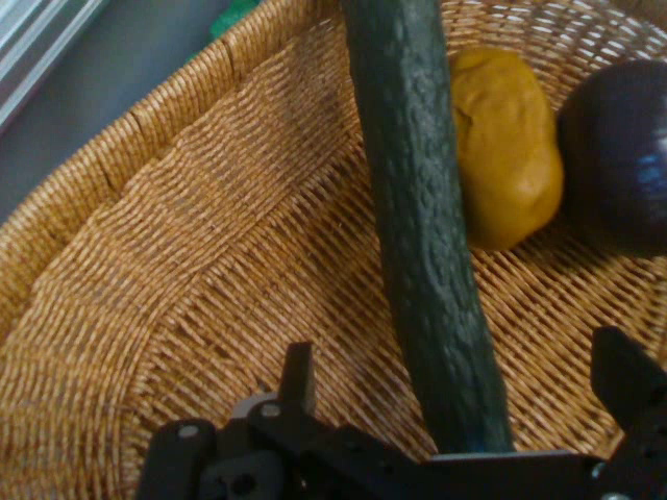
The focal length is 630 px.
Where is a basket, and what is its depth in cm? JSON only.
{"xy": [157, 259], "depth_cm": 27.0}
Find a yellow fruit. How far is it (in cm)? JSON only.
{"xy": [505, 147], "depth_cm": 25.1}
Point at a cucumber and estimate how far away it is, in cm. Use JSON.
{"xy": [417, 208], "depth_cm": 21.8}
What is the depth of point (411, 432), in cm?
26.8
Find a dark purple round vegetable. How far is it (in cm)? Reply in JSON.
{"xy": [620, 155], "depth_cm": 24.3}
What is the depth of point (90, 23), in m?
0.448
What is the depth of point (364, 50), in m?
0.224
